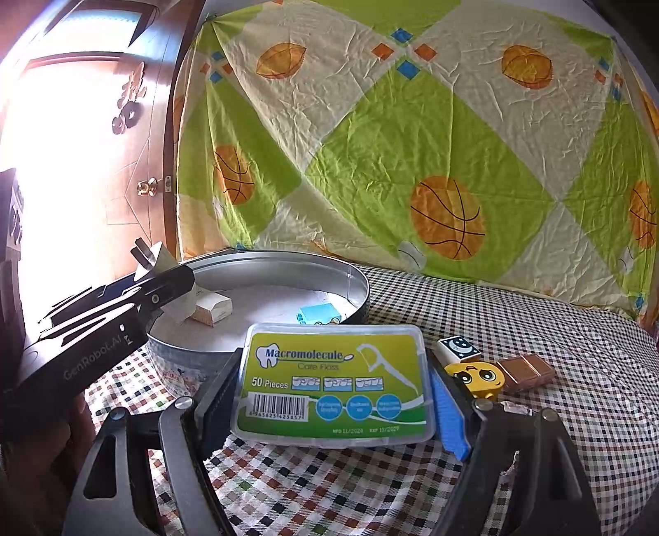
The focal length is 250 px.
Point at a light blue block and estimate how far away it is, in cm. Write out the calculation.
Location: (319, 313)
Endpoints: (296, 315), (338, 312)
Span in pixels = √((338 − 296)² + (315 − 312)²) = 42 px
Actual span ≈ 4.5 cm
Depth = focal length × actual span ÷ span in pixels = 250 × 4.5 ÷ 42 = 26.8 cm
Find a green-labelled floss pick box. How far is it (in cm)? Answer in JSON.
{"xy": [338, 379], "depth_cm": 9.1}
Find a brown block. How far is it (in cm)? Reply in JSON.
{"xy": [525, 371], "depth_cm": 19.6}
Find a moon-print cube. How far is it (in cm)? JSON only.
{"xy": [458, 349], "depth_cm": 22.1}
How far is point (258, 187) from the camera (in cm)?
57.3
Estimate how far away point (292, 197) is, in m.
0.560
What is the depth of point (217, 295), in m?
0.303
